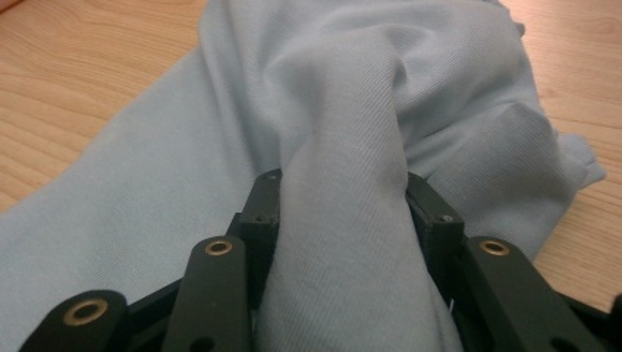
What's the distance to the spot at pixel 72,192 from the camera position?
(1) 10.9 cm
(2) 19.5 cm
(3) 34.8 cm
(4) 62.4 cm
1
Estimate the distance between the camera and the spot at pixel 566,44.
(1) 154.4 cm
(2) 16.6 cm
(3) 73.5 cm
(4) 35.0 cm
2
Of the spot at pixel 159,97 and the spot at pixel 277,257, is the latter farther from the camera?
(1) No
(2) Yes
1
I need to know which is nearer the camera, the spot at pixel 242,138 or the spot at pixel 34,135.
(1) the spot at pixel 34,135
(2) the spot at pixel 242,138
2
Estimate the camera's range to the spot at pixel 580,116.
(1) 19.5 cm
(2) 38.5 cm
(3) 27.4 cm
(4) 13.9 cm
4
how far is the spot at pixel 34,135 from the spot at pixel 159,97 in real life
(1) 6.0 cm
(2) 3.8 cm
1
